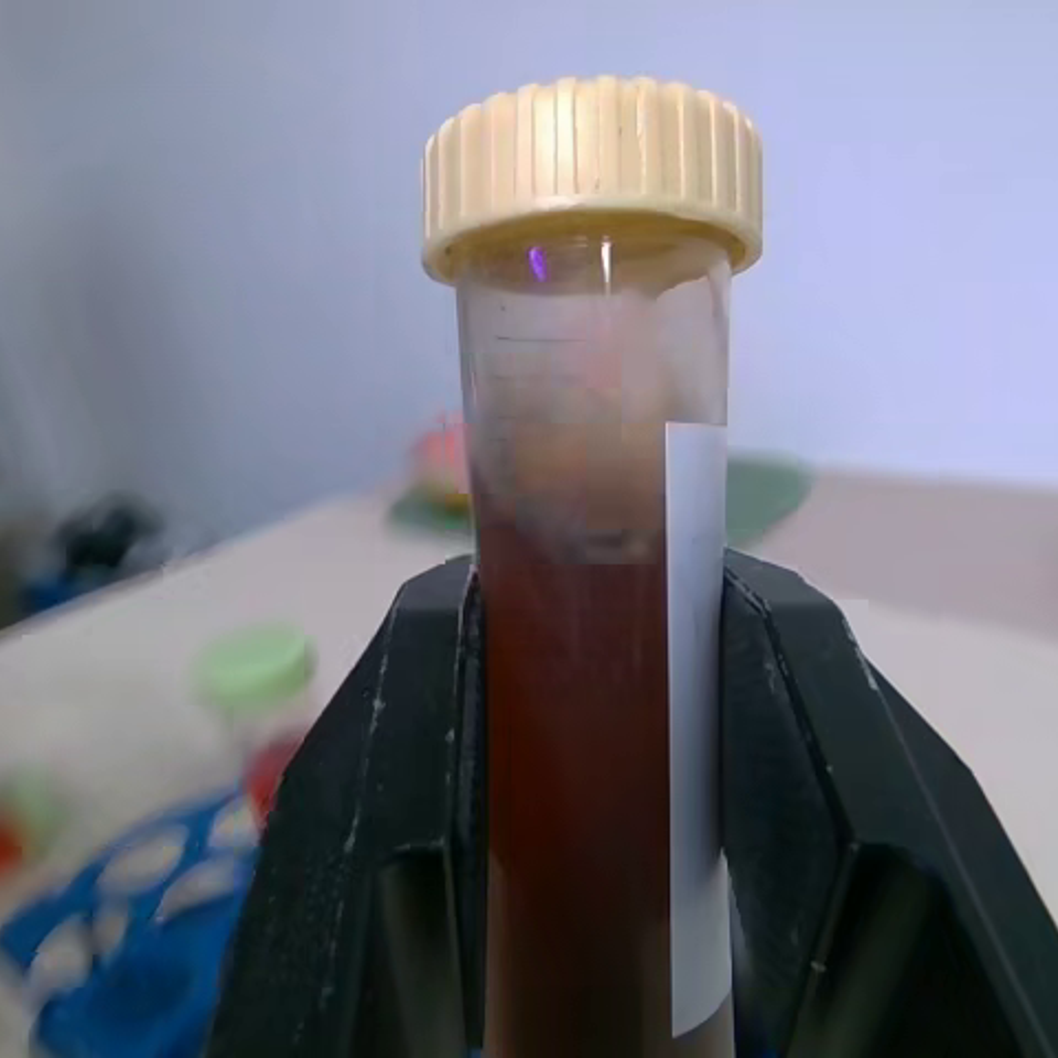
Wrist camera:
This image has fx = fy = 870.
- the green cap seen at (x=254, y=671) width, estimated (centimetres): 3.4
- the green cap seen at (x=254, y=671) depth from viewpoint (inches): 10.1
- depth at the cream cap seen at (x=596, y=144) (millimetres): 70
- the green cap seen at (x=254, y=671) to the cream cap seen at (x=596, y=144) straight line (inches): 8.5
